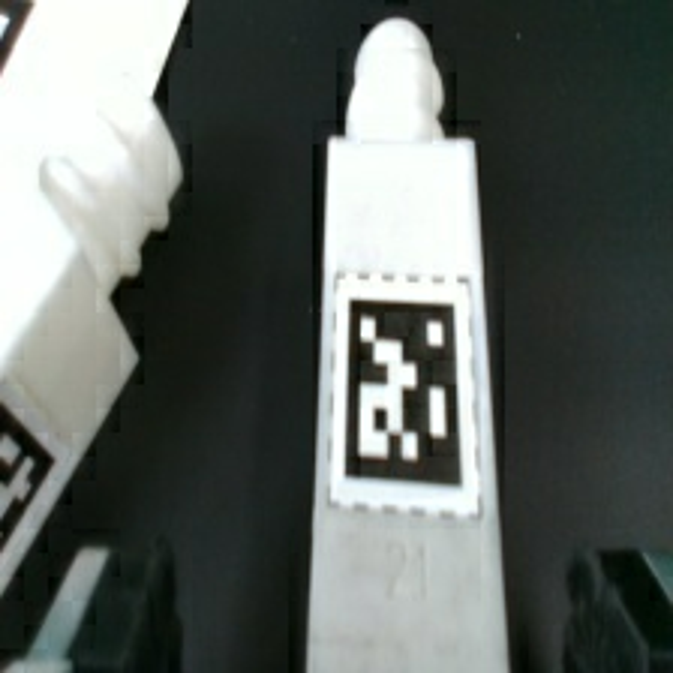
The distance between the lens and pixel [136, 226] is 110 millimeters.
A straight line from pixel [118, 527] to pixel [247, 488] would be 29 millimeters long.
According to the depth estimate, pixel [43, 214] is 93 millimeters from the camera.
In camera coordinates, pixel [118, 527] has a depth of 108 millimeters.
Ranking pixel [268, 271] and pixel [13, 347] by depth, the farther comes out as pixel [268, 271].
